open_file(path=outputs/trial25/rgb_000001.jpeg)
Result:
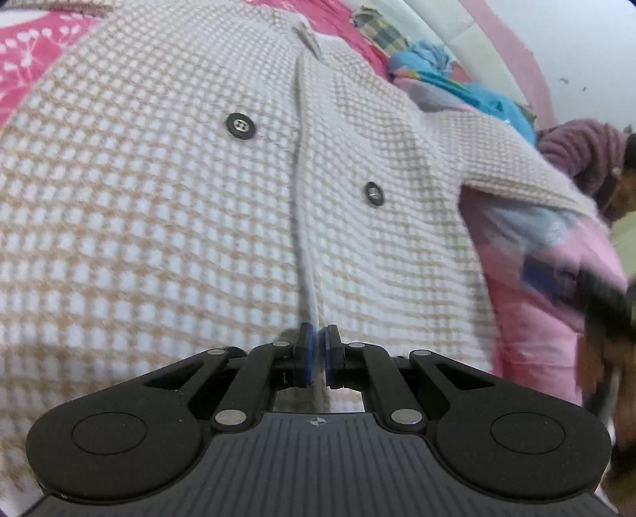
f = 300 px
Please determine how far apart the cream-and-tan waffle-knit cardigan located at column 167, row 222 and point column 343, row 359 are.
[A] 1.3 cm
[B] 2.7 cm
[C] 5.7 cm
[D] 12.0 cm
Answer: D
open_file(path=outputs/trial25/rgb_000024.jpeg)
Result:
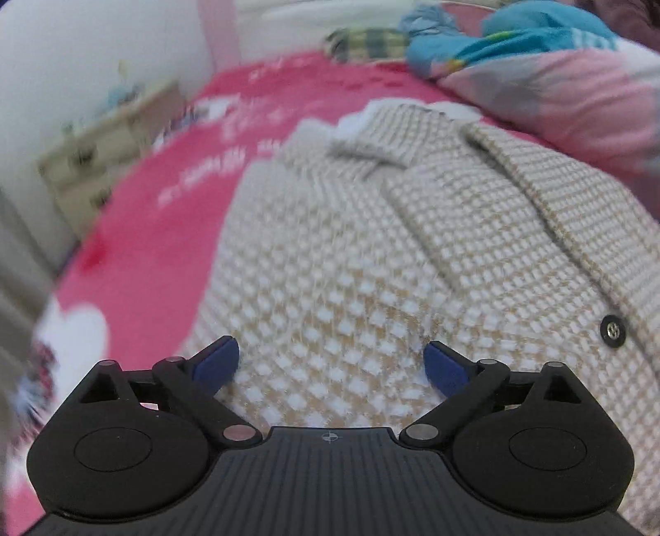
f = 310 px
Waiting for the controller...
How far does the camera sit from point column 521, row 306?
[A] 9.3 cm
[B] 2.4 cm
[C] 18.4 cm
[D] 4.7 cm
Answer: C
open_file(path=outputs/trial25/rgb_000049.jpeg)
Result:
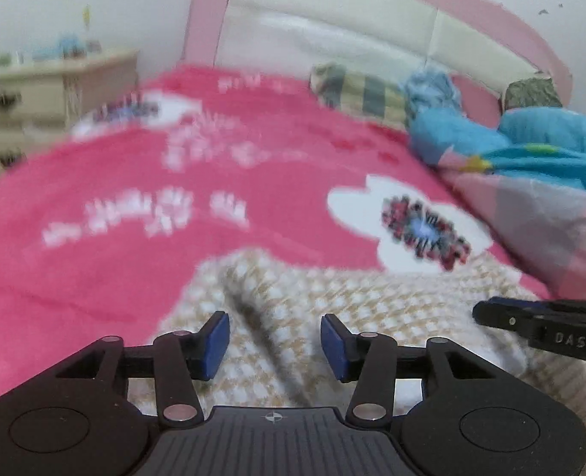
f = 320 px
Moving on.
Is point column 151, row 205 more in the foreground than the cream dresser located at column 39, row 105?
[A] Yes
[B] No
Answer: A
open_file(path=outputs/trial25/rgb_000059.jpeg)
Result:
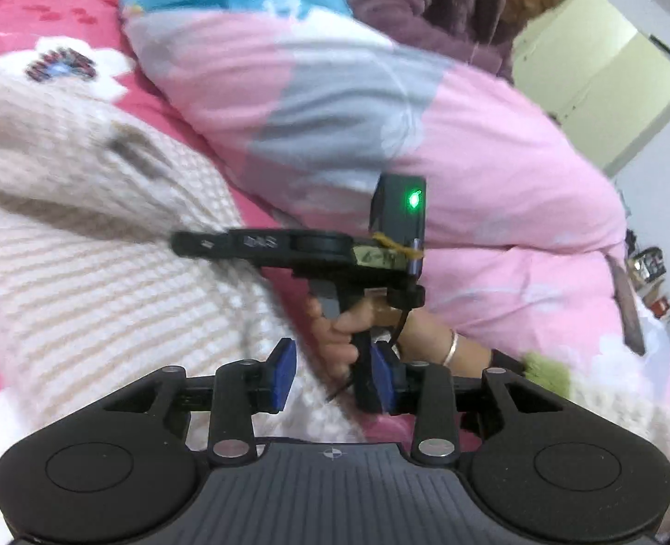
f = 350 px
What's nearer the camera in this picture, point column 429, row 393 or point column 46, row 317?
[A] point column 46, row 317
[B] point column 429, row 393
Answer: B
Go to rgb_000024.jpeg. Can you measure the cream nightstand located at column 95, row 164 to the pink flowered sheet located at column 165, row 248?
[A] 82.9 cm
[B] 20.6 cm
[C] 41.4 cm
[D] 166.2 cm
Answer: A
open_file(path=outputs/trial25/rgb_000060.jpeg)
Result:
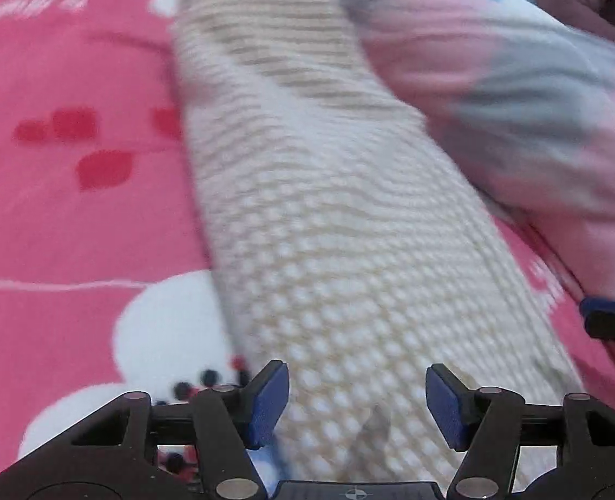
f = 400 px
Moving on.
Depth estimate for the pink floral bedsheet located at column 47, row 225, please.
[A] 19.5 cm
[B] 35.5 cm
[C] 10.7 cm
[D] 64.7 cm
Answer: A
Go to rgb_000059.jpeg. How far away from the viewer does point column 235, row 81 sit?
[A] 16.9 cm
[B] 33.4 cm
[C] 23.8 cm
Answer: B
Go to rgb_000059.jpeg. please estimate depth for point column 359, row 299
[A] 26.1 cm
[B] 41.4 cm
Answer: A
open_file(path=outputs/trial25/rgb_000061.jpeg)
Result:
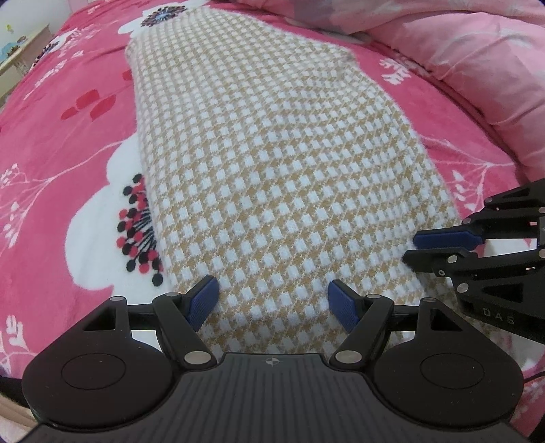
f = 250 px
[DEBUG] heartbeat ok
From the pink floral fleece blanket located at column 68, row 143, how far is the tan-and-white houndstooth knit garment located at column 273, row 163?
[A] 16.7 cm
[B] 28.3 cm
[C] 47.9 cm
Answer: B
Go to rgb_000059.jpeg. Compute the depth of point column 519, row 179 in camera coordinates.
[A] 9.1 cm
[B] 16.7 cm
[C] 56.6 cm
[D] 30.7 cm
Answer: D
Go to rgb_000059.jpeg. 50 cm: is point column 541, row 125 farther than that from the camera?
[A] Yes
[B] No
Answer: B
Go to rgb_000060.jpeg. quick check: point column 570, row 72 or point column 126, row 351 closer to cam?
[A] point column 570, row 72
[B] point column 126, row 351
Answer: B
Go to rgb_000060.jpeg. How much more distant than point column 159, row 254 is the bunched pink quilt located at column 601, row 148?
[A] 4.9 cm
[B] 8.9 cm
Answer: B
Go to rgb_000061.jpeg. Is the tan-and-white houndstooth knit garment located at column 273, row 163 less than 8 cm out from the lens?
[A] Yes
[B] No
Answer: B
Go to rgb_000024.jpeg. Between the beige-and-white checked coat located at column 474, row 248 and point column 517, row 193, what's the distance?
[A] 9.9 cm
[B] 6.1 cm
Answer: A
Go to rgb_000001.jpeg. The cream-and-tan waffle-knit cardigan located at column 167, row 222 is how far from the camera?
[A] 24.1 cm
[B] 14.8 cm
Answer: B
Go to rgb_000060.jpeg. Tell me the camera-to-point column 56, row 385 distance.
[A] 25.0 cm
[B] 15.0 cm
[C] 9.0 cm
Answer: B
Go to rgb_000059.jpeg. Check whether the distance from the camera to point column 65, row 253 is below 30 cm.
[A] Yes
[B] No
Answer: A
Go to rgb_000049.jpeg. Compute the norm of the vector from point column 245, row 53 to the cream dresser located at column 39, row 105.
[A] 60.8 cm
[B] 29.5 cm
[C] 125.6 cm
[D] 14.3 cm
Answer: A
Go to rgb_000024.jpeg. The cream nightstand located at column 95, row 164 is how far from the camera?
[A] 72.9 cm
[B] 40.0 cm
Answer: A
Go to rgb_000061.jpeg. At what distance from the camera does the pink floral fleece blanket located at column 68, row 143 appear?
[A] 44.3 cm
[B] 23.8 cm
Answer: B
